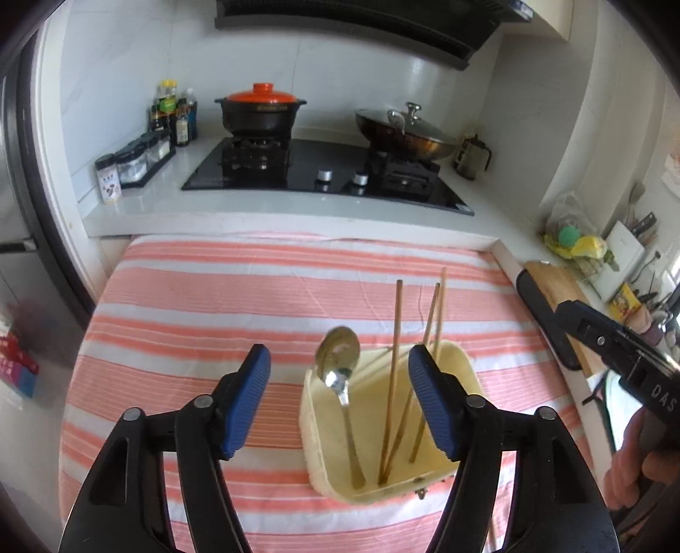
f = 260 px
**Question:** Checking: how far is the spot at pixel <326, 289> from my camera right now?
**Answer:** Approximately 43.6 cm.

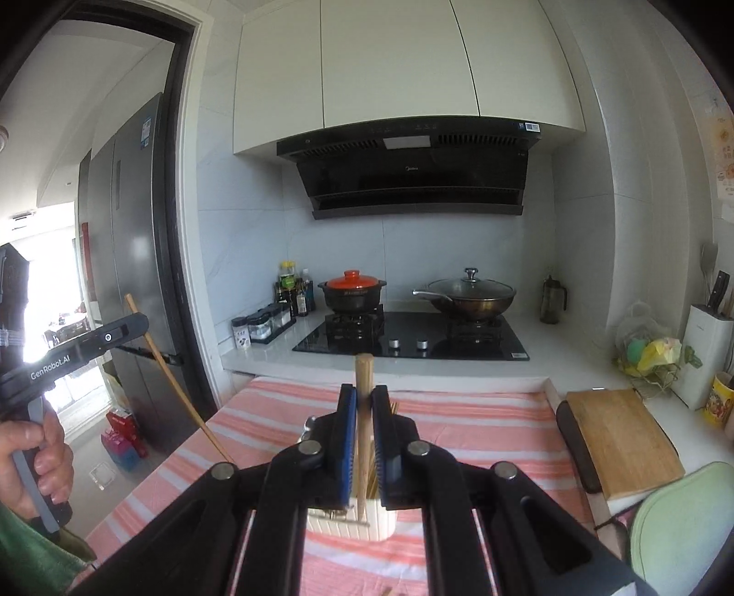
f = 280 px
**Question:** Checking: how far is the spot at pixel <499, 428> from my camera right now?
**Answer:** Approximately 55.3 cm.

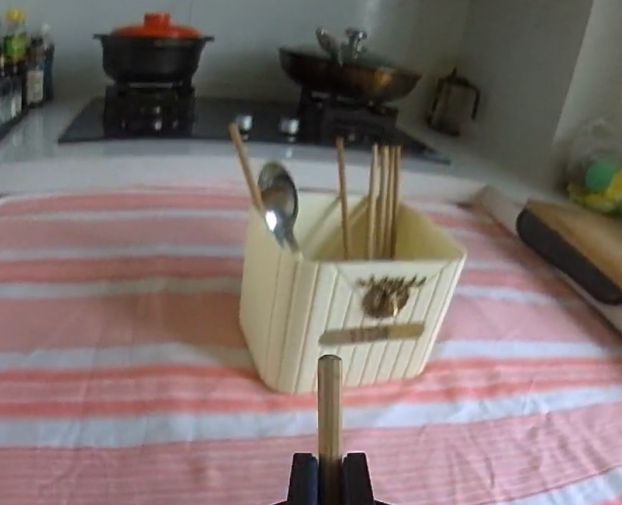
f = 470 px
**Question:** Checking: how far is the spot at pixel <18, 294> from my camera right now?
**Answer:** Approximately 43.2 cm.

